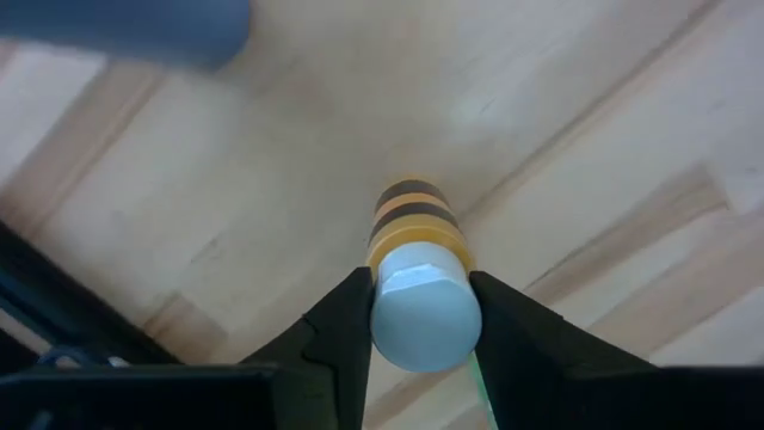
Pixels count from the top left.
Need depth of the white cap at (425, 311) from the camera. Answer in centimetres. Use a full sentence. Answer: The white cap at (425, 311) appears at a camera distance of 8.9 centimetres.
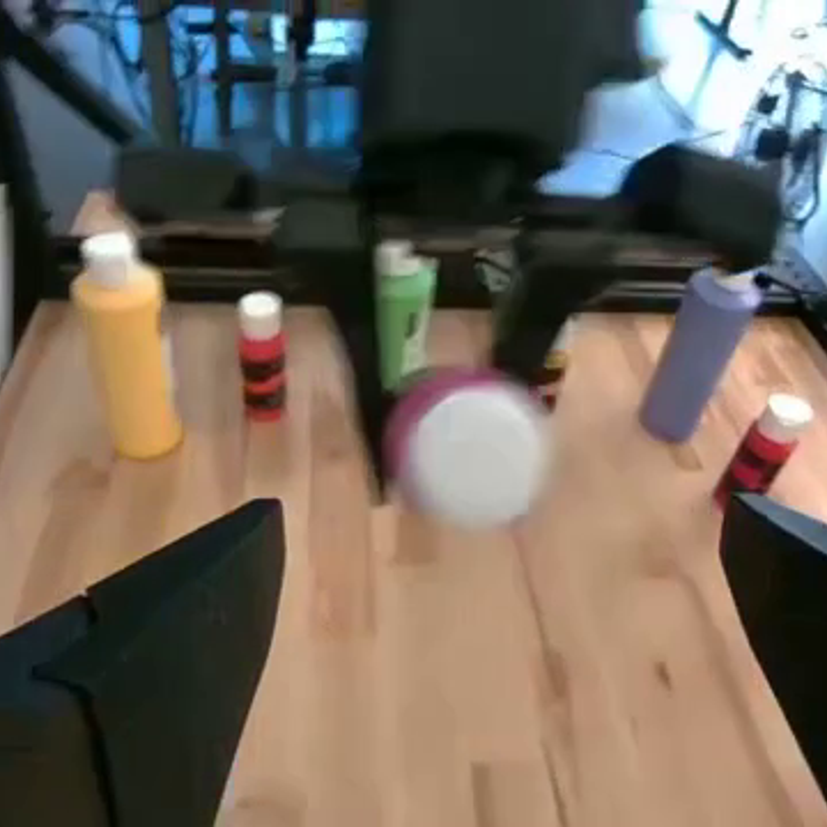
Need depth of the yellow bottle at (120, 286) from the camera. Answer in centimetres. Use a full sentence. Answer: The yellow bottle at (120, 286) appears at a camera distance of 44.1 centimetres.
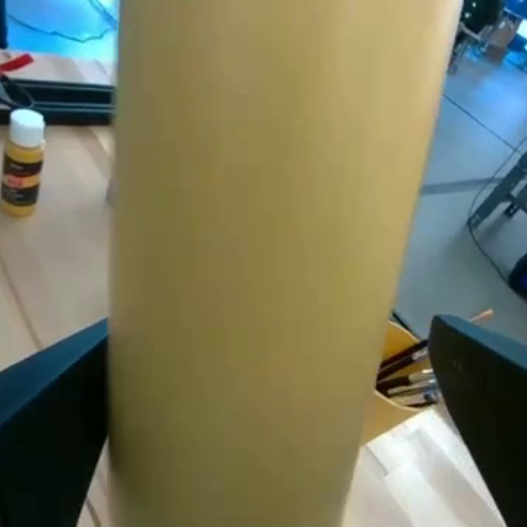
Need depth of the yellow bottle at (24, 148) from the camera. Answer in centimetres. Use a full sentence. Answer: The yellow bottle at (24, 148) appears at a camera distance of 40.9 centimetres.
